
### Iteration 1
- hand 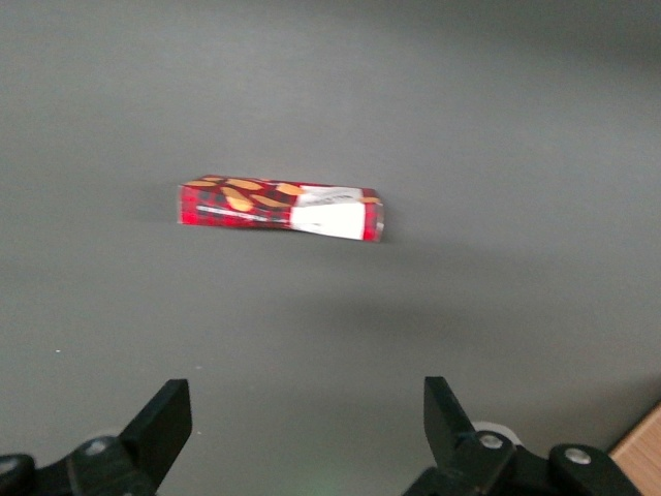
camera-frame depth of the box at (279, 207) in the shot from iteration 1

approx. 42.8cm


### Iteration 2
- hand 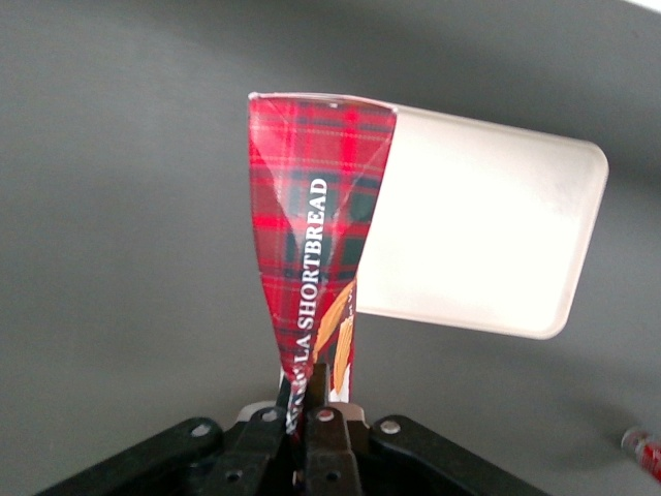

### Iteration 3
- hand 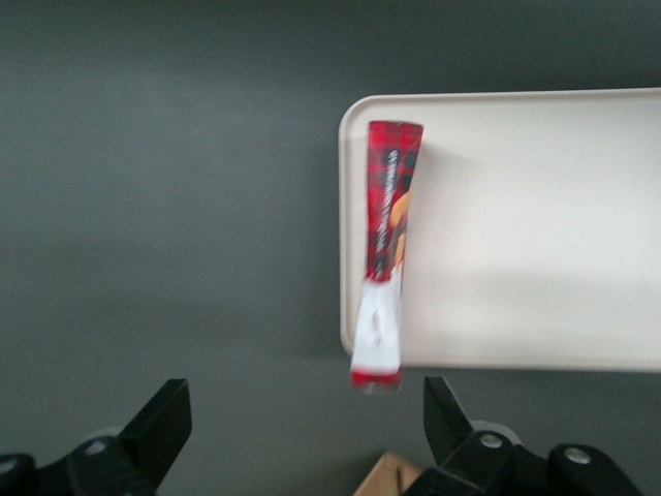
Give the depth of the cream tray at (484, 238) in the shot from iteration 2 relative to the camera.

approx. 53.0cm

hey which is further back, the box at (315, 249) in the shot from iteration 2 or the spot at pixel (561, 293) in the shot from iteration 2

the spot at pixel (561, 293) in the shot from iteration 2

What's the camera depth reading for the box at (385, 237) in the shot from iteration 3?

approx. 29.4cm

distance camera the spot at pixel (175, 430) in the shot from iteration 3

approx. 13.4cm

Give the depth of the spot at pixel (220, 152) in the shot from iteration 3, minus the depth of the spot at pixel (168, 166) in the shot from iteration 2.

-9.0cm

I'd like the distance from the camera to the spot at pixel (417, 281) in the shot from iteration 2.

approx. 53.6cm

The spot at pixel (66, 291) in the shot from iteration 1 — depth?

approx. 55.7cm

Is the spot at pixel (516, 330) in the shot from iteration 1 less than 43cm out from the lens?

no

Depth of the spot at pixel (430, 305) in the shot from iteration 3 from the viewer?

approx. 41.0cm

